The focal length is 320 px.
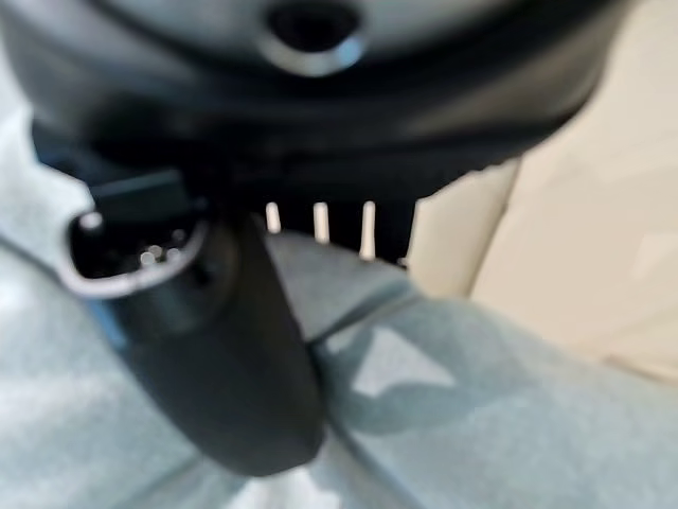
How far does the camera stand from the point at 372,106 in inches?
1.99

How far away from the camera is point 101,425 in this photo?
0.311 feet

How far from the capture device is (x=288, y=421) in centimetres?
8.5

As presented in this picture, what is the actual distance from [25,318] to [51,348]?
0.012 metres

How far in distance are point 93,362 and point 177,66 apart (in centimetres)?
8.8

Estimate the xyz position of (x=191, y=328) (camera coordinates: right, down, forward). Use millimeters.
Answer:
(-29, 12, 63)

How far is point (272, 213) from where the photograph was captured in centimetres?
9.4

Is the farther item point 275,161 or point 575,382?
point 575,382

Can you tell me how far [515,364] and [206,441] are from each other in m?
0.089

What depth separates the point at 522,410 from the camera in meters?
0.097

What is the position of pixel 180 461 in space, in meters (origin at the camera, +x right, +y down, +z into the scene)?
(-0.049, 0.061, 0.100)

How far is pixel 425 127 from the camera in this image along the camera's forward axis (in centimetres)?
5.4

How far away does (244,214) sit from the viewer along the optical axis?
0.070 m

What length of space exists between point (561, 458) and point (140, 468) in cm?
12.9

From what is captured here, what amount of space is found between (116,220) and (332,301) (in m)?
0.056

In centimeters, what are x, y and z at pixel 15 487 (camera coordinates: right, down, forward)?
(-9.9, 6.8, 9.5)

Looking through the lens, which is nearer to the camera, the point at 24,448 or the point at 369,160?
the point at 369,160

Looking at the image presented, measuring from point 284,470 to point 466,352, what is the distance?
0.212ft

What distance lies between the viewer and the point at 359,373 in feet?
0.313

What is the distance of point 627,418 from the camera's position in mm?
92

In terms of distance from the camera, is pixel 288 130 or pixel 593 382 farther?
pixel 593 382
